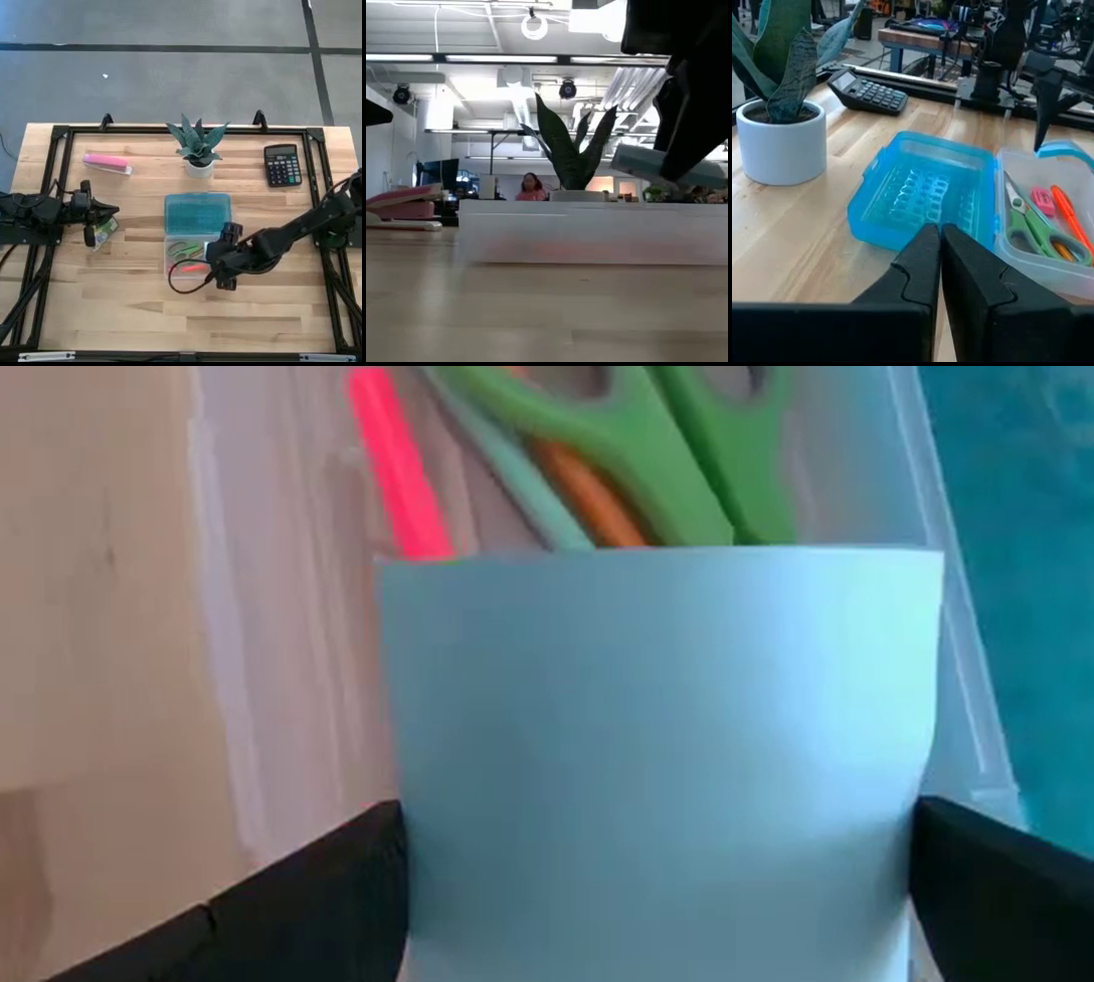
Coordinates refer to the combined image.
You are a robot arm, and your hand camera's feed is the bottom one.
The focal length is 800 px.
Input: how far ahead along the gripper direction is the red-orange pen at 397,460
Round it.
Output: Approx. 0.08 m
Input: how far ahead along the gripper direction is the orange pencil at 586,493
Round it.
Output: Approx. 0.08 m
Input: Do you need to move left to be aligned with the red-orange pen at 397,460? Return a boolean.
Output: True
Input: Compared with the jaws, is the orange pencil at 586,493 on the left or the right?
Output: Left
